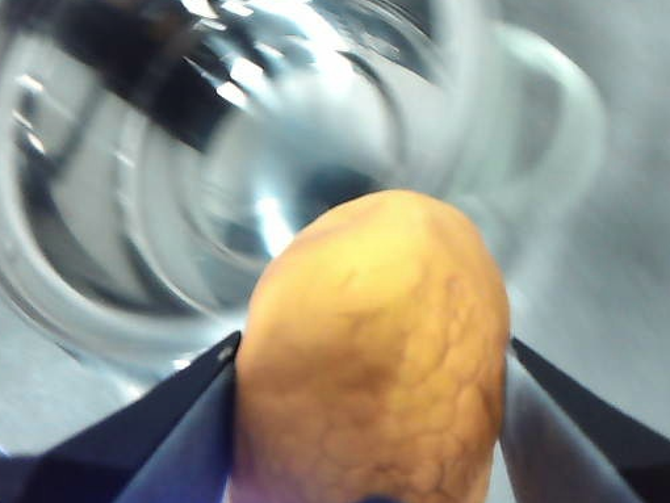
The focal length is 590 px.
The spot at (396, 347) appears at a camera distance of 9.4 centimeters.
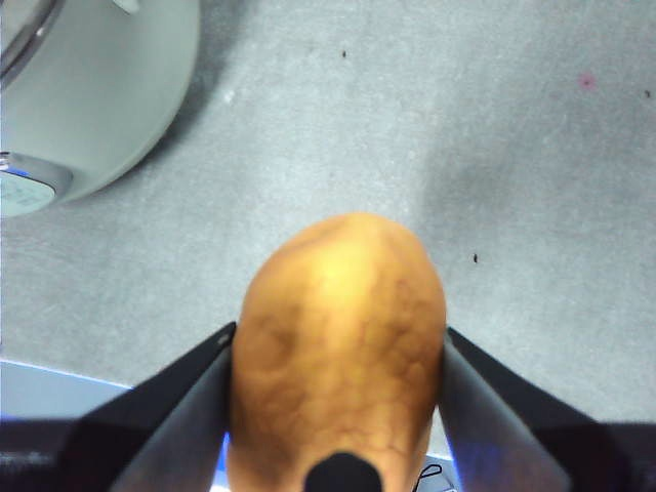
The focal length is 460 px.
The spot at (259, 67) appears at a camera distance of 33.1 centimeters.
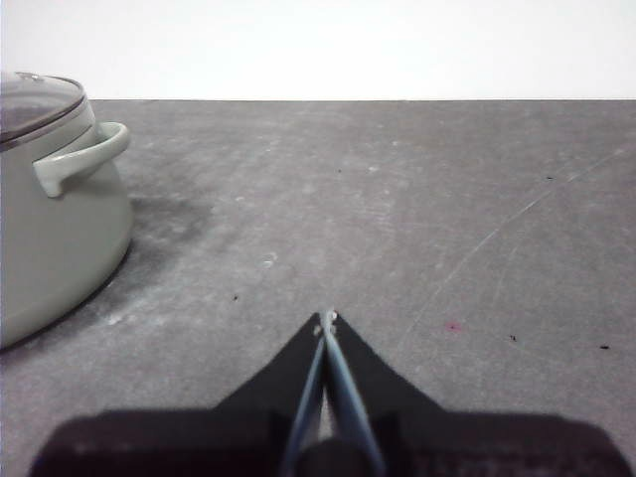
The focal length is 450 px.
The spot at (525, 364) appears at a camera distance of 26.7 centimeters.
